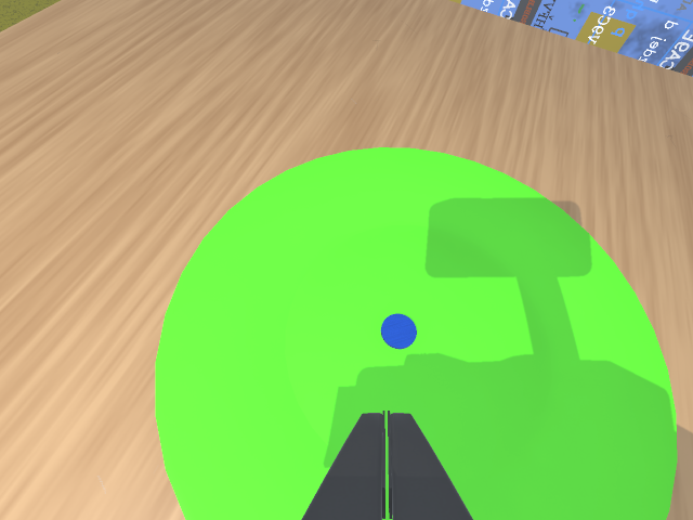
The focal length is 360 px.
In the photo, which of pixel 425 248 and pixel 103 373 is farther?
pixel 425 248

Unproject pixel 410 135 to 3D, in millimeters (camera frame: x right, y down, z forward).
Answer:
(51, -95, 276)

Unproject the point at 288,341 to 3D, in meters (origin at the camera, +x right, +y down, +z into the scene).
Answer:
(-0.028, 0.041, 0.185)

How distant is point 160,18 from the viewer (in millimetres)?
332

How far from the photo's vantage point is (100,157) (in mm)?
245

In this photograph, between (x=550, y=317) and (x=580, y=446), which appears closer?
(x=580, y=446)

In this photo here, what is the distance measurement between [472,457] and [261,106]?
0.267 meters

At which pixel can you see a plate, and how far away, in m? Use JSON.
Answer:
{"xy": [479, 373], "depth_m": 0.181}

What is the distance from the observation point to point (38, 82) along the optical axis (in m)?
0.278

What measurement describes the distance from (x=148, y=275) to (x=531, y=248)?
0.220m

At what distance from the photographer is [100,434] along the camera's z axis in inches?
6.50

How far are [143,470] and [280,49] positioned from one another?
317 mm

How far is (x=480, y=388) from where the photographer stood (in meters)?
0.177

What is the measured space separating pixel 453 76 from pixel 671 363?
274 mm

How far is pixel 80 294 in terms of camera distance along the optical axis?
19.7 centimetres

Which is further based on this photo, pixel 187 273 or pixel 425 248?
pixel 425 248

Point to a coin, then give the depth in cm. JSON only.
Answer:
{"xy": [399, 330], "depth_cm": 18.8}

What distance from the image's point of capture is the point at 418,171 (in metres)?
0.236

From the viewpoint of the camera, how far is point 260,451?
15.4 centimetres
